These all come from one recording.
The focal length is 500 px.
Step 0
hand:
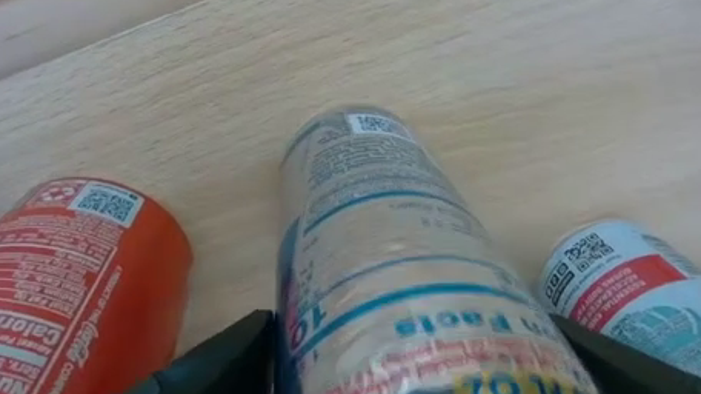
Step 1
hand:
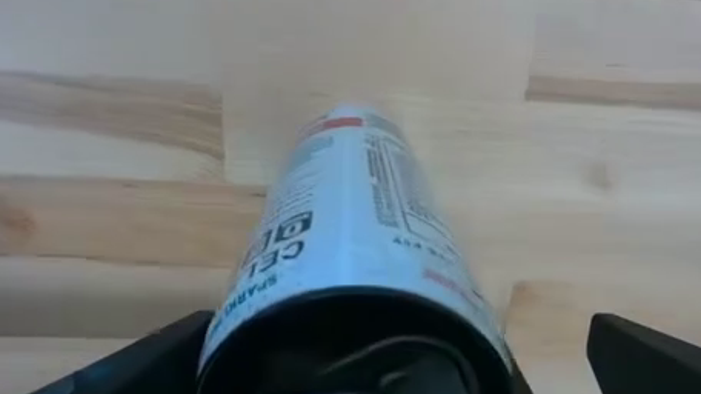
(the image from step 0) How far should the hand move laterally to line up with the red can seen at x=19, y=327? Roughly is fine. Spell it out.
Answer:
Left eight centimetres.
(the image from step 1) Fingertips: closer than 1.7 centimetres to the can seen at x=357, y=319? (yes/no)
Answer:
No.
